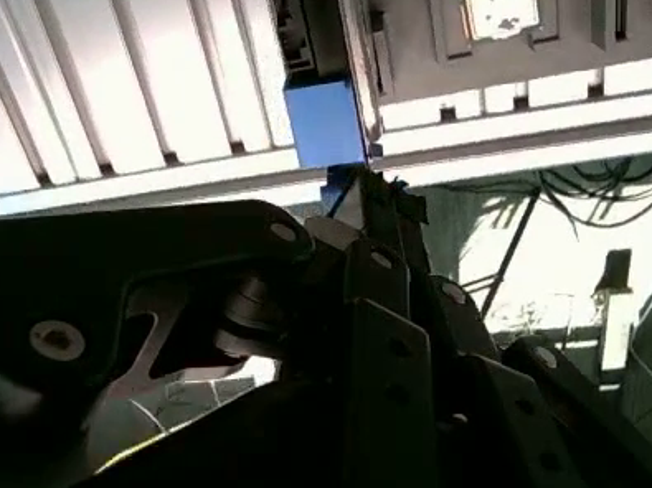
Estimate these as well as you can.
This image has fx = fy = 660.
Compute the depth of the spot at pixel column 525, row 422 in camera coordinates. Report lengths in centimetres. 8.9 centimetres
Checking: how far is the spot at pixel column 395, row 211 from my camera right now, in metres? 0.157 metres
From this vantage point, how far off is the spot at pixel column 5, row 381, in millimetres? 67 millimetres
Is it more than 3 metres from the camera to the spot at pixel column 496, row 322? No
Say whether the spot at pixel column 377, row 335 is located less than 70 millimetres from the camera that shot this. No
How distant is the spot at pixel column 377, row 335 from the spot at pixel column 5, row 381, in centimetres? 5.0 centimetres
